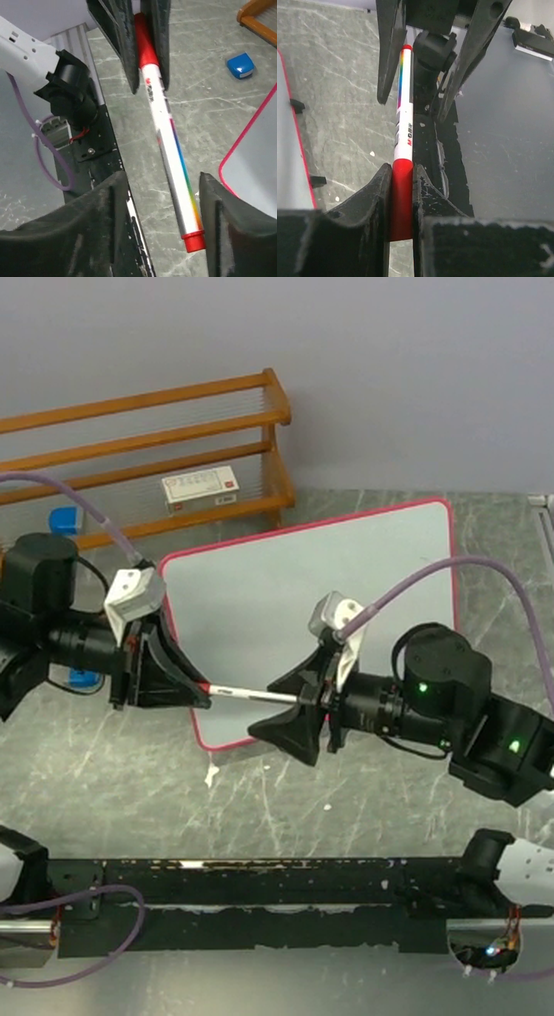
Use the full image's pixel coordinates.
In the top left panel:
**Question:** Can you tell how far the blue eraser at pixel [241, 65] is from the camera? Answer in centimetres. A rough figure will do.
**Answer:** 52 centimeters

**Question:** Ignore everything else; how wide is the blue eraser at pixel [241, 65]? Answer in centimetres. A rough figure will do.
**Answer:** 5 centimeters

